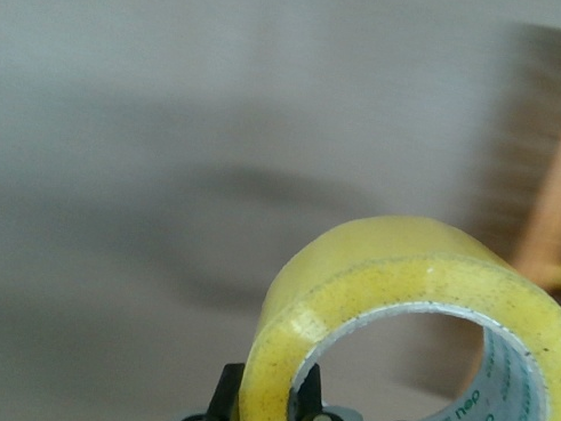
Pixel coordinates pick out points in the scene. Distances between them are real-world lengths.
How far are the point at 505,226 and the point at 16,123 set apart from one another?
0.37 meters

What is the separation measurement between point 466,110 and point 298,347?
0.774 feet

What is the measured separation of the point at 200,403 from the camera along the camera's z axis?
372 mm

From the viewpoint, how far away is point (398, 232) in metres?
0.14

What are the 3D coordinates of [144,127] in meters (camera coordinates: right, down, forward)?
(-0.100, -0.061, 0.333)

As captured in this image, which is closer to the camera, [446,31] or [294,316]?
[294,316]

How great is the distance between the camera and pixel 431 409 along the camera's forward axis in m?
0.35

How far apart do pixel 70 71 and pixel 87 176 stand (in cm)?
7.7

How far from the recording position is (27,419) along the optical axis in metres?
0.40

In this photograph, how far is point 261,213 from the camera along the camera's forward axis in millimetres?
334

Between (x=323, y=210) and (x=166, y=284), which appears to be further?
(x=166, y=284)

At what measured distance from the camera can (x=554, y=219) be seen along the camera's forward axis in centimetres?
24.3

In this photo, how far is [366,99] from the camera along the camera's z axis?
30.9cm

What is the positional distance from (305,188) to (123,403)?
245mm

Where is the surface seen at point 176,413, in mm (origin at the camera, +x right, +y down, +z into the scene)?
(-89, 175, 377)

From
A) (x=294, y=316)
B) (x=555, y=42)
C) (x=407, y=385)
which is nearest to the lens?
(x=294, y=316)

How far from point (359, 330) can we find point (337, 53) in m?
0.21

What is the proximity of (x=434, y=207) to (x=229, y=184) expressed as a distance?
15.2 centimetres

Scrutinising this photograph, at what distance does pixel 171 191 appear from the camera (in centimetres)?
34.0

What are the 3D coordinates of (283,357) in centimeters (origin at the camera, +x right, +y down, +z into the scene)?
(0.1, 4.4, 13.1)

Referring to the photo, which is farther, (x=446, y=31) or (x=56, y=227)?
(x=56, y=227)

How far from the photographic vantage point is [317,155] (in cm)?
32.1

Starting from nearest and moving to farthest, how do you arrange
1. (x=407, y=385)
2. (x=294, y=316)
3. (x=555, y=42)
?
(x=294, y=316) < (x=555, y=42) < (x=407, y=385)
